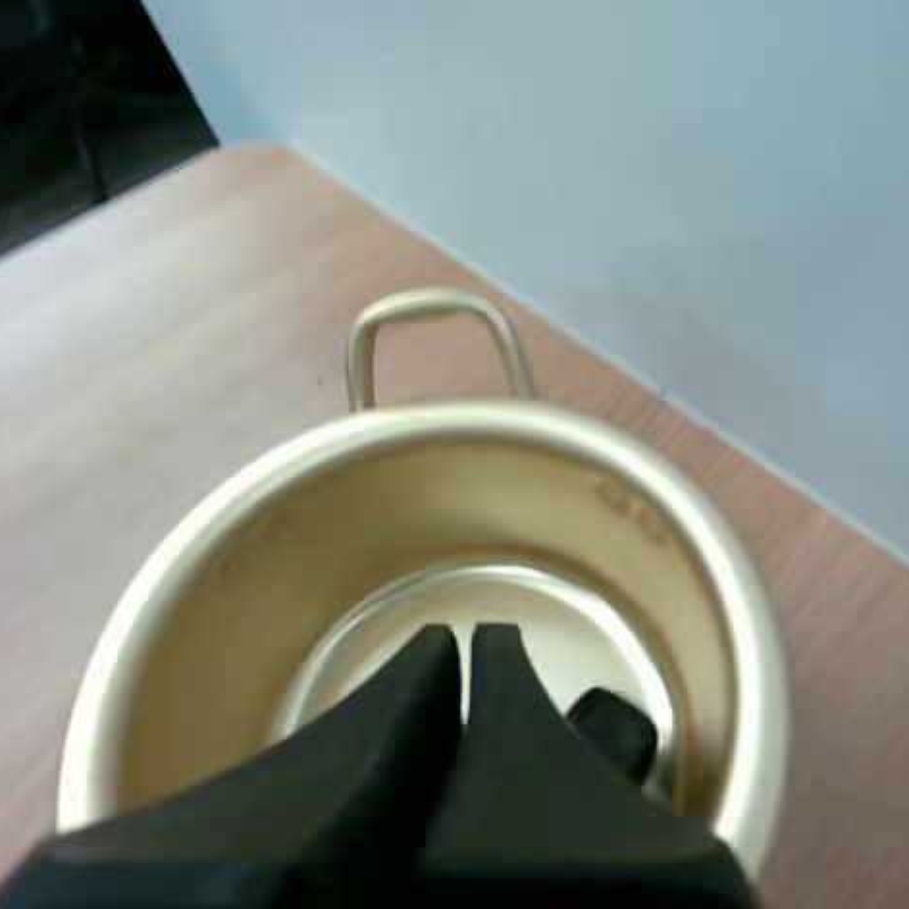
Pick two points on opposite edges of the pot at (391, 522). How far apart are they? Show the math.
Actual size ≈ 15.6 cm
Opposite edges: (155, 551), (766, 594)
Size in pixels = √((766 - 155)² + (594 - 551)²) = 613 px
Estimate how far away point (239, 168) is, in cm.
44.6
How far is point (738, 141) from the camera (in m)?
0.193
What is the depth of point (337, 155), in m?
0.407
